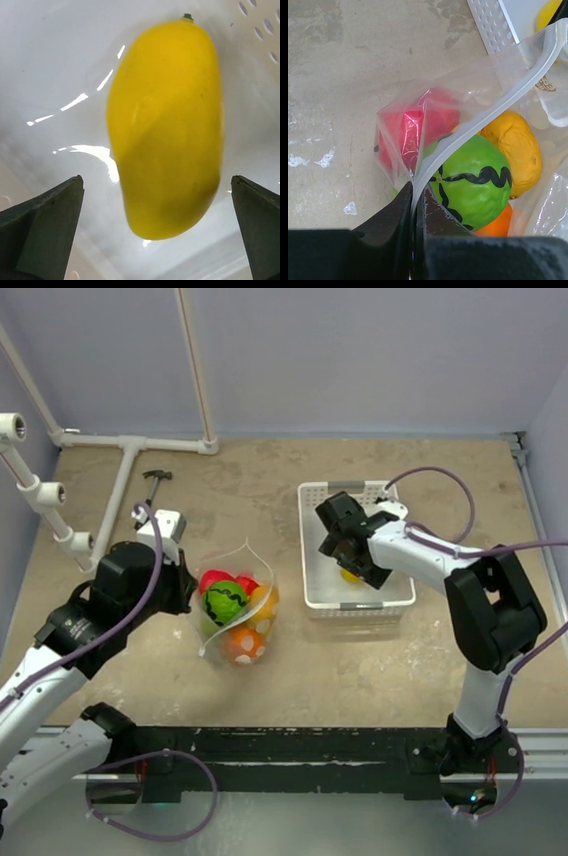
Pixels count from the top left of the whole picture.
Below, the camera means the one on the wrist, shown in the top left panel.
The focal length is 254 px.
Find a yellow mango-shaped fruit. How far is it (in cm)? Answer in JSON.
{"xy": [168, 122], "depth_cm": 11.6}
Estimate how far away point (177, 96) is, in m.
0.114
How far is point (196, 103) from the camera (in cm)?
11.7
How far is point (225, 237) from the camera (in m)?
0.182
